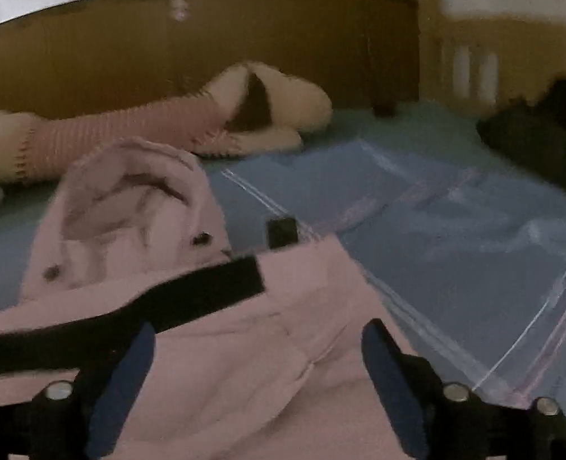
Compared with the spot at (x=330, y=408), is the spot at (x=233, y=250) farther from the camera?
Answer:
yes
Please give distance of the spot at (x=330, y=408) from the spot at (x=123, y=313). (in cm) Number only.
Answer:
15.1
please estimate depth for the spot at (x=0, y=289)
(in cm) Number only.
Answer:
36.3
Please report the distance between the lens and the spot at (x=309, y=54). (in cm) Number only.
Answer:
114.2
